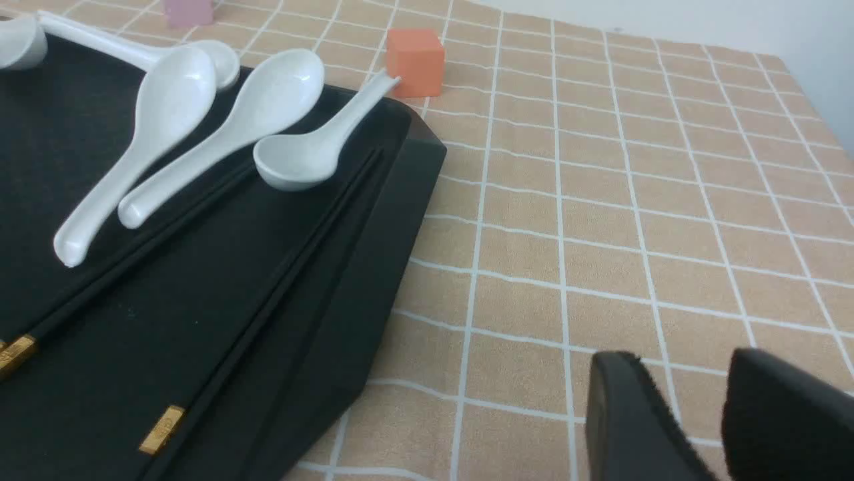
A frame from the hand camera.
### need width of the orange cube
About 1.6 inches

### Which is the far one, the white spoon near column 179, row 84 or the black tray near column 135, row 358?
The white spoon

